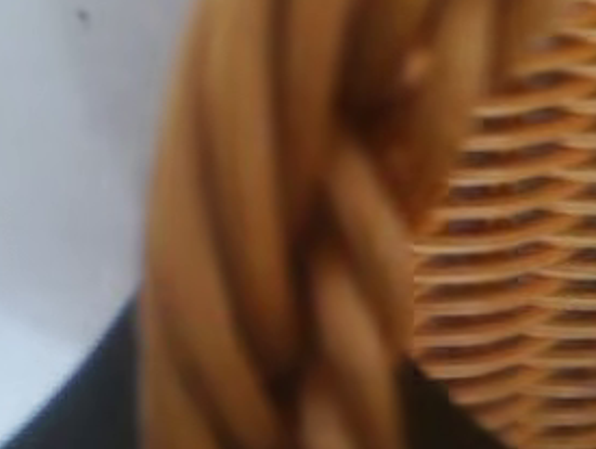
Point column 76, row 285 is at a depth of 6.7 in.
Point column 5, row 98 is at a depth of 6.0 in.
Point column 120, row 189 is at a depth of 6.5 in.
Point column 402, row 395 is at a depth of 3.6 in.
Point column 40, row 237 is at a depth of 6.5 in.
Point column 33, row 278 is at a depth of 6.6 in.
